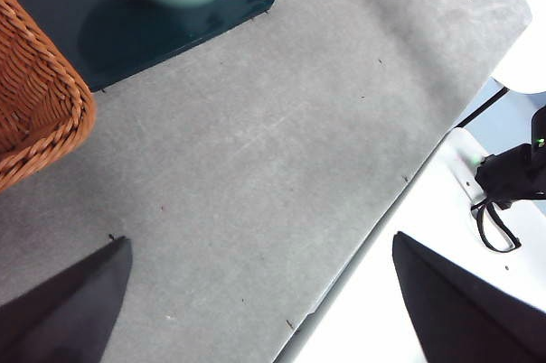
Suppose the robot wants the tray at [113, 33] dead centre in its view. Should it rotate the camera right or left?
[A] left
[B] right
[A] left
If the tray at [113, 33] had to be moved to sit on the centre marker, should it go left or right?
[A] right
[B] left
[A] right
